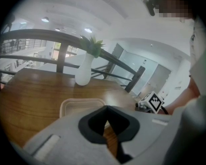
is the camera less than 0.2 meters away from the point at (131, 105)
Answer yes or no.
Answer: No
Which is farther from the spot the photo was taken from, the point at (72, 112) or the container at (81, 104)?
Answer: The container at (81, 104)
What distance separates the point at (123, 75) from the camera?
Answer: 3.684 meters
Could you tell me how far apart the point at (129, 42) and the point at (123, 75) really are?
Answer: 2.635 meters
How far back from the point at (81, 106) is the point at (112, 52) along the optical axis?
Answer: 2.854 meters
How far does the point at (129, 42) lie from the point of view of this shot?
Answer: 2.905 meters
